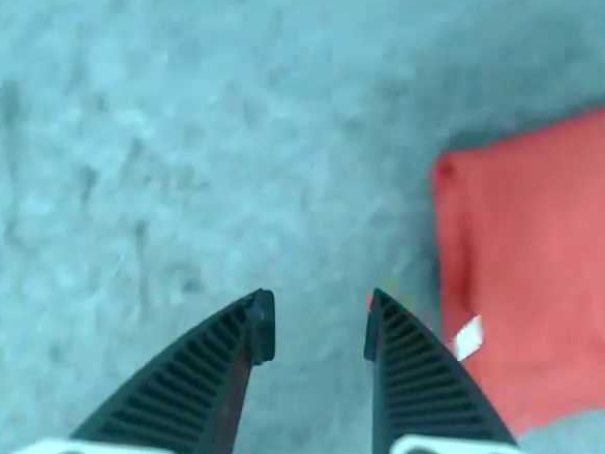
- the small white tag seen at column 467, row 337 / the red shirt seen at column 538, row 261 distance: 5 centimetres
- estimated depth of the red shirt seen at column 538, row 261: 21 centimetres
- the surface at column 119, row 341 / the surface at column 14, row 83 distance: 13 centimetres
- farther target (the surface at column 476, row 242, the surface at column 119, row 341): the surface at column 119, row 341
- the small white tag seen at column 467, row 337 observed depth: 22 centimetres
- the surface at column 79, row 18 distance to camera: 20 centimetres
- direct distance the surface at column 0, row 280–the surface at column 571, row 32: 30 centimetres
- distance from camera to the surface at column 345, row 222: 23 centimetres
